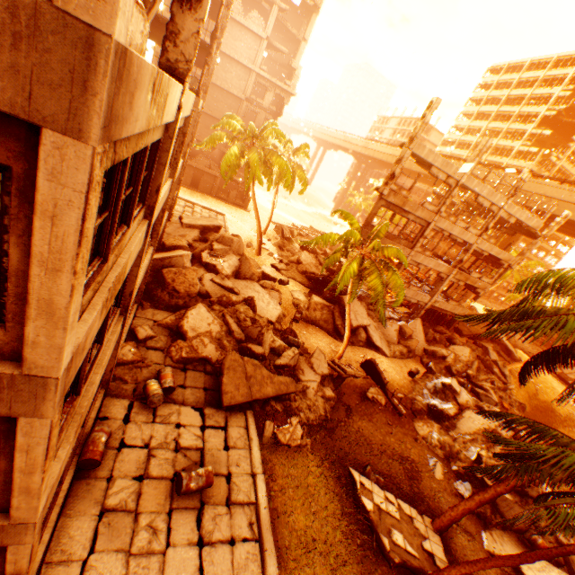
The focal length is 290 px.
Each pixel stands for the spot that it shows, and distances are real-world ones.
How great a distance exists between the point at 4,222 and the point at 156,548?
8.37 meters

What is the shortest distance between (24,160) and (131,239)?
405 centimetres

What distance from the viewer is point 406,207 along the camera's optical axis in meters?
20.2

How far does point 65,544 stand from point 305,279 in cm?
2172

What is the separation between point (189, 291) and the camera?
1488cm

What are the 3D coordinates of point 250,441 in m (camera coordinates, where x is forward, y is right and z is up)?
(10.47, -1.36, -5.61)

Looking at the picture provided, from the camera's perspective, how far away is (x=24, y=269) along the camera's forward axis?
2449mm

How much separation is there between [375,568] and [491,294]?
2730 inches

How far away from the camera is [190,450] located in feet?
30.6

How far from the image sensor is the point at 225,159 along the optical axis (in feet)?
72.4

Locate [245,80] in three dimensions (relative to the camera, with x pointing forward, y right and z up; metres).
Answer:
(33.19, -4.82, 23.91)

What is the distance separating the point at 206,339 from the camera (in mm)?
13117

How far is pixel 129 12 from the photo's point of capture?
189cm

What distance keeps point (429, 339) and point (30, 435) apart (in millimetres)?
27111

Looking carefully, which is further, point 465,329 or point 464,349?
point 465,329

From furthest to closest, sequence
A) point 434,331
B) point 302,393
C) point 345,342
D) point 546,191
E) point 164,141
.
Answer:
point 546,191 → point 434,331 → point 345,342 → point 302,393 → point 164,141

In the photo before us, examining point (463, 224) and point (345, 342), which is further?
point (463, 224)

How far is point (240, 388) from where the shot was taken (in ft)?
37.7

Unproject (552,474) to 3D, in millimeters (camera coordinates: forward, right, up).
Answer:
(6273, 5774, -4088)

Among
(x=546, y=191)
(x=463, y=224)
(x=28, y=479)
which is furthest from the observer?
(x=546, y=191)

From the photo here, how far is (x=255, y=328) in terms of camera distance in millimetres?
14781

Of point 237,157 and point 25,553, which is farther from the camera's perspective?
point 237,157

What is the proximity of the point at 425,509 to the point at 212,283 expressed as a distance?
48.0ft
